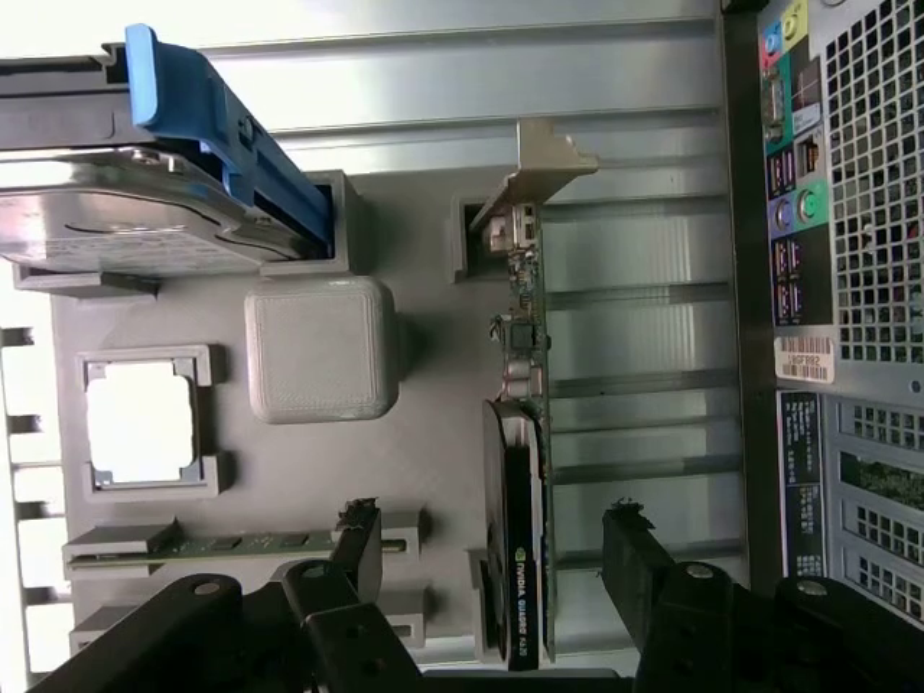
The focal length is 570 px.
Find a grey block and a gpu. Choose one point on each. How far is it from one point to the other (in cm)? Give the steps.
Grey block: at (321, 351), depth: about 11.2 cm
Gpu: at (517, 579), depth: about 18.0 cm
Difference in the image plane: about 8.5 cm
Depth difference = 18.0 - 11.2 = 6.8 cm
Straight-line distance = sqrt(difference in the image plane^2 + depth difference^2) = sqrt(8.5^2 + 6.8^2) = 10.9 cm
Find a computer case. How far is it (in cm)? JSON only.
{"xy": [838, 290], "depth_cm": 20.0}
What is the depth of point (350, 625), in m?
0.08
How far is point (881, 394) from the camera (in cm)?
18.3
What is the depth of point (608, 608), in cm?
26.0
